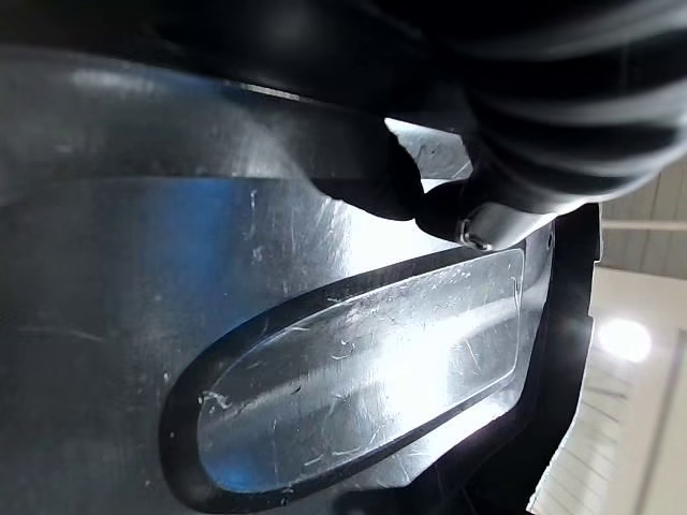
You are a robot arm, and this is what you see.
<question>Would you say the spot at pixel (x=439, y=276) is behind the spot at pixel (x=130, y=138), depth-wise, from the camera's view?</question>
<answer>yes</answer>
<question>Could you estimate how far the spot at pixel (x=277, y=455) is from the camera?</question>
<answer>Somewhere near 3.6 in.</answer>
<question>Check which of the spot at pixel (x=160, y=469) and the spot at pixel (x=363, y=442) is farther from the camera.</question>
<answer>I think the spot at pixel (x=363, y=442).</answer>
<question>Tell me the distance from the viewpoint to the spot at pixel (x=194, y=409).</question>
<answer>Maybe 2.9 in.</answer>
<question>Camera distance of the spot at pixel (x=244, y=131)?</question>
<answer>Around 2.7 in.</answer>
